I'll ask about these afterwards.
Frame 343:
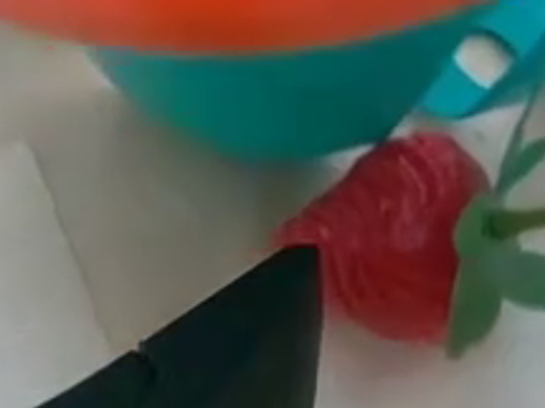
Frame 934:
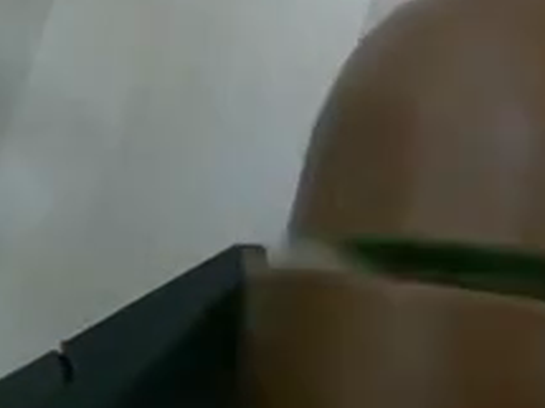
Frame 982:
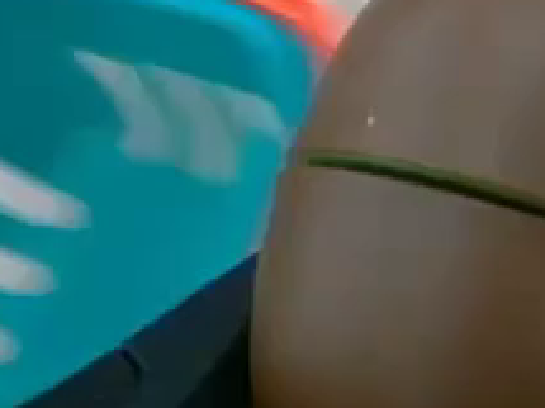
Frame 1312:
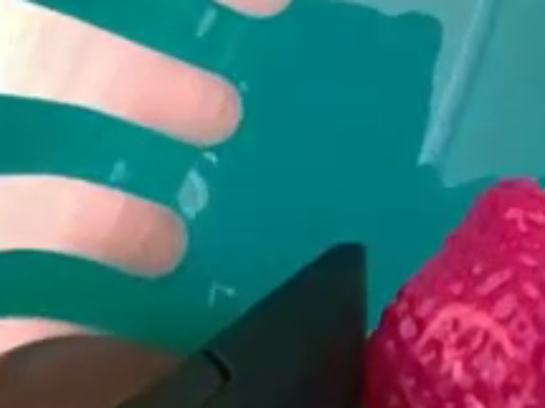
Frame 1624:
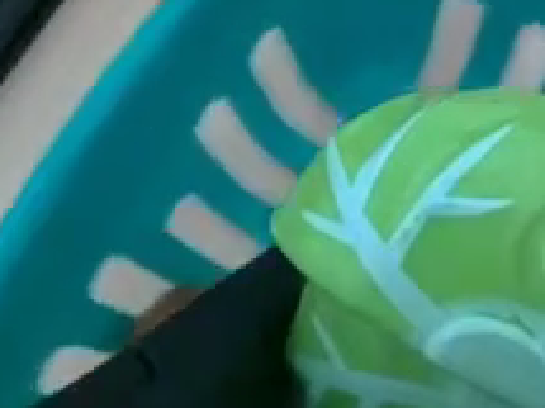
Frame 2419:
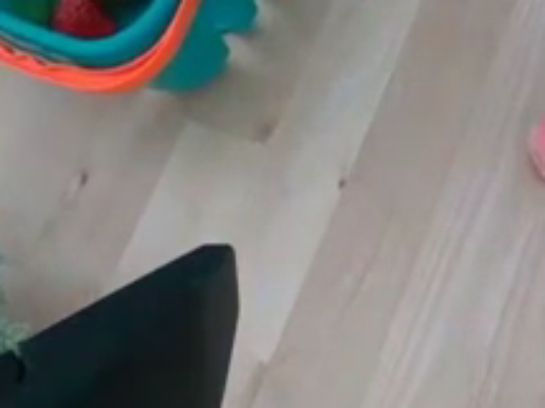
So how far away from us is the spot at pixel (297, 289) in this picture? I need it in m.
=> 0.40
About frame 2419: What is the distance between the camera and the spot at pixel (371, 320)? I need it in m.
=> 0.39
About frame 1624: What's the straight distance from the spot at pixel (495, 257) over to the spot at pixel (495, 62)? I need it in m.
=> 0.20
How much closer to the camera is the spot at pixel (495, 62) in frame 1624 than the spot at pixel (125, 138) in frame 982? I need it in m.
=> 0.05
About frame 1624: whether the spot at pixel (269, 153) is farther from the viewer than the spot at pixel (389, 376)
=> Yes
